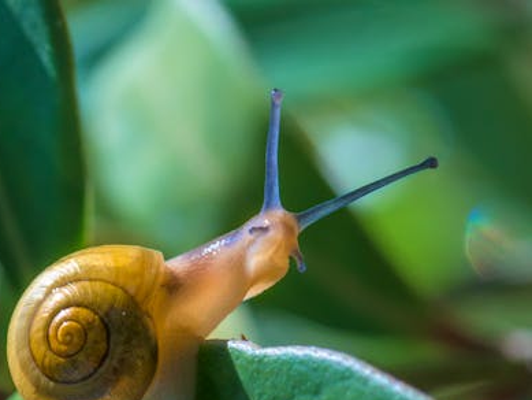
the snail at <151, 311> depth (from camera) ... 12.4 cm
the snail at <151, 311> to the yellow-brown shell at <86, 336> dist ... 0.6 cm
